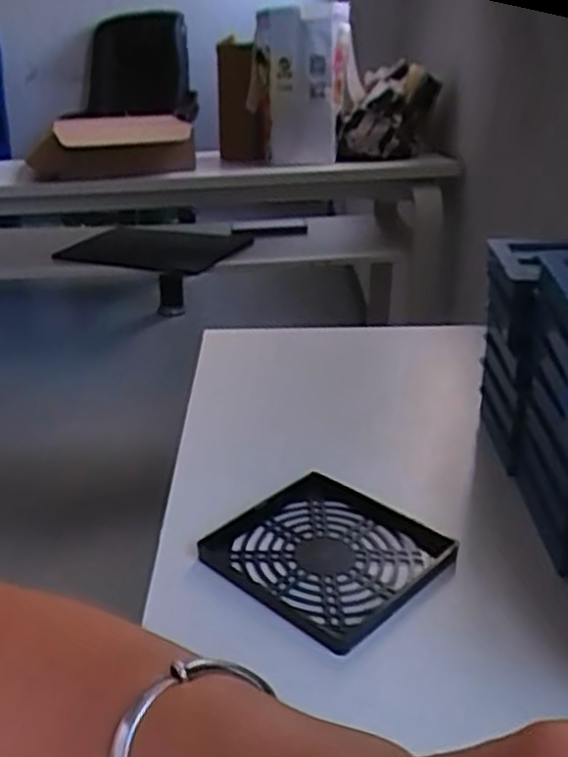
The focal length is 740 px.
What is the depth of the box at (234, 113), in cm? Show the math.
Edges: (231, 36), (236, 163)
Actual span ~ 21.5 cm
Span in the image = sqrt((236 - 231)**2 + (163 - 36)**2) = 127 px
Depth = focal length * actual span / span in the image = 740 * 21.5 / 127 = 125.3 cm
